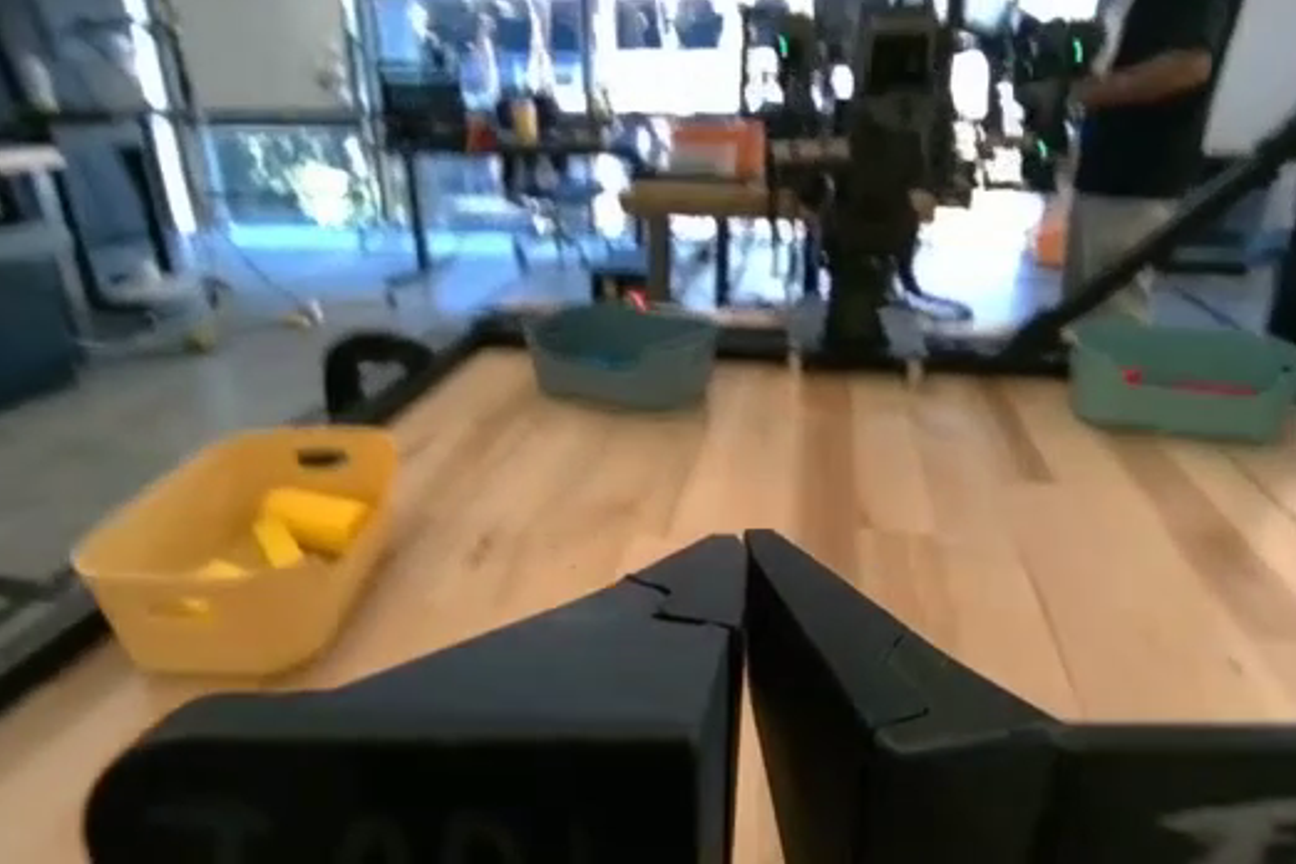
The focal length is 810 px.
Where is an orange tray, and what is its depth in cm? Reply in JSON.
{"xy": [155, 587], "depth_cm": 33.5}
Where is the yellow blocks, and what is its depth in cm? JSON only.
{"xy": [296, 525], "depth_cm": 43.8}
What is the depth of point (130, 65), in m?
3.70
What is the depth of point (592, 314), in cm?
73.2
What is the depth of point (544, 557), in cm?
45.0
